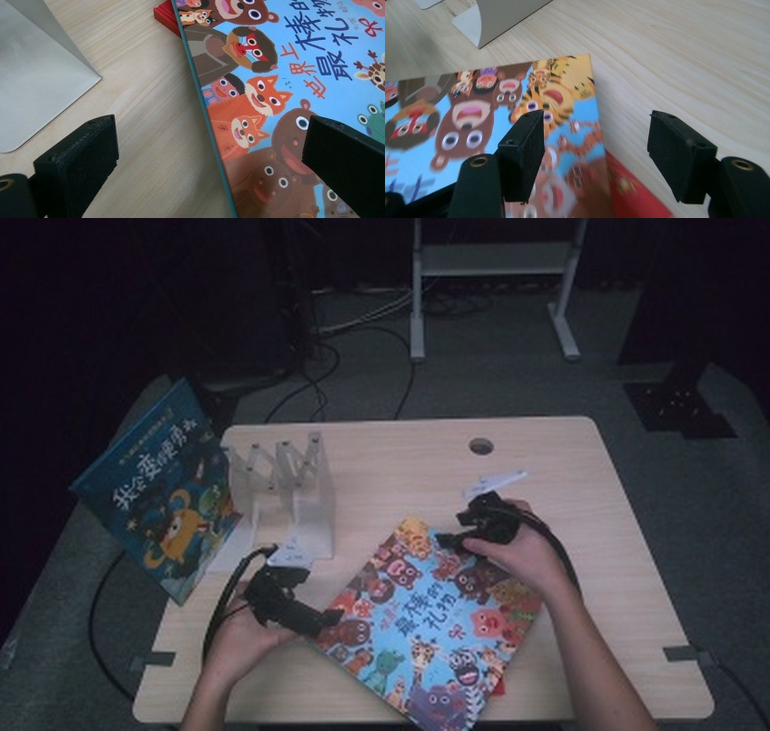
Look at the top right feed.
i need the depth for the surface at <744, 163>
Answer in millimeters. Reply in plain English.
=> The surface at <744, 163> appears at a camera distance of 62 mm.
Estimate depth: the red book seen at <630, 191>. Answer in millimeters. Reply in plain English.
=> The range from the camera to the red book seen at <630, 191> is 133 mm.
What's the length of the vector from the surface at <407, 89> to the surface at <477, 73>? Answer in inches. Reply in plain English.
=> The actual distance between the surface at <407, 89> and the surface at <477, 73> is close to 2.4 in.
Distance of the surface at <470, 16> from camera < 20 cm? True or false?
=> False
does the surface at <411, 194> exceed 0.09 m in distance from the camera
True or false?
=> True
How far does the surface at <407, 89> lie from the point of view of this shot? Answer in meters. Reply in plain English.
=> The surface at <407, 89> is at a depth of 0.169 m.
